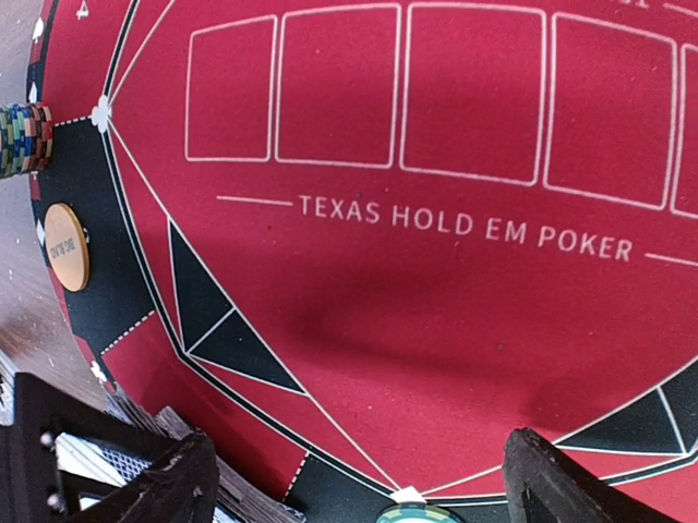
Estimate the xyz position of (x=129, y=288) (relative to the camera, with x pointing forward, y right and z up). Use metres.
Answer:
(0.146, -0.102, -0.013)

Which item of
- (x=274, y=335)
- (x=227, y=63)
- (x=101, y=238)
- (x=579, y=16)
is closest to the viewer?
(x=579, y=16)

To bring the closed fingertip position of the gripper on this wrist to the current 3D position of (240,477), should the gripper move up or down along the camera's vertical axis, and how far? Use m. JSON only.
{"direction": "down", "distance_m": 0.046}

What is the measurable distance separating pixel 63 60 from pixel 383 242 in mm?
186

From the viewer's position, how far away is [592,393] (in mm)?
90

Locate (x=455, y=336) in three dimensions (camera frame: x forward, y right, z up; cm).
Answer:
(10.1, 2.9, -2.2)

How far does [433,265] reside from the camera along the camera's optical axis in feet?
0.32

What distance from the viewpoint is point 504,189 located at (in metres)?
0.09

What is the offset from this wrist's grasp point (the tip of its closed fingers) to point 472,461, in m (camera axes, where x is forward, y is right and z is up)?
(0.018, 0.039, -0.015)

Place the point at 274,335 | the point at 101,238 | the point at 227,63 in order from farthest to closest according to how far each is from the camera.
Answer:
1. the point at 101,238
2. the point at 274,335
3. the point at 227,63

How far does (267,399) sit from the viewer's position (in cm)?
13.3

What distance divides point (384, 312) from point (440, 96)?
6.1 centimetres

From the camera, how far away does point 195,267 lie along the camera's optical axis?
127mm

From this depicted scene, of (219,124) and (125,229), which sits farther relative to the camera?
(125,229)

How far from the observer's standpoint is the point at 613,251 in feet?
0.26

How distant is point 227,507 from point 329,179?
13.8 centimetres

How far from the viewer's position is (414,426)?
11.4 cm

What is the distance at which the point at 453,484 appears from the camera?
0.12 m

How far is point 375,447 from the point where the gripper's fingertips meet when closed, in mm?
34

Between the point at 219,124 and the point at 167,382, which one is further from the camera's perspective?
the point at 167,382

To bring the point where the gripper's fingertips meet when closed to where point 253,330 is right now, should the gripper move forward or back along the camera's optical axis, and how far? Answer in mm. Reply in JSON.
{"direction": "forward", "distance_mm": 33}

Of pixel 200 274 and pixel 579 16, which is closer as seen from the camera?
pixel 579 16

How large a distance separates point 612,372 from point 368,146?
0.10 metres

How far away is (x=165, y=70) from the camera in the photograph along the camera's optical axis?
11.0cm

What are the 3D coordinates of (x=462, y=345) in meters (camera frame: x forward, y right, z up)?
(0.101, 0.031, -0.025)

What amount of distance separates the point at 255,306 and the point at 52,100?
0.16 metres

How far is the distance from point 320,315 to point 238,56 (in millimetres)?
86
